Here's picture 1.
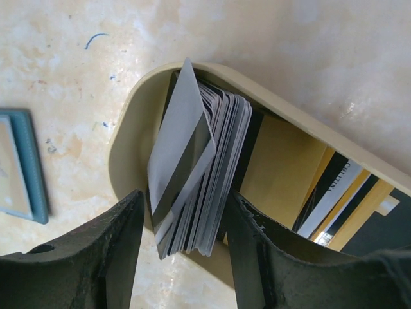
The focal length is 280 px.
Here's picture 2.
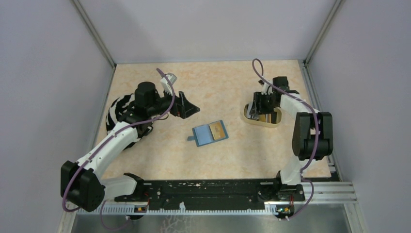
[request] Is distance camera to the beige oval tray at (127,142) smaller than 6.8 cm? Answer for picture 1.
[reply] No.
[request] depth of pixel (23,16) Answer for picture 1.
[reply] 19.4 cm.
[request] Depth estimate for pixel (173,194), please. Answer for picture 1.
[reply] 13.0 cm.
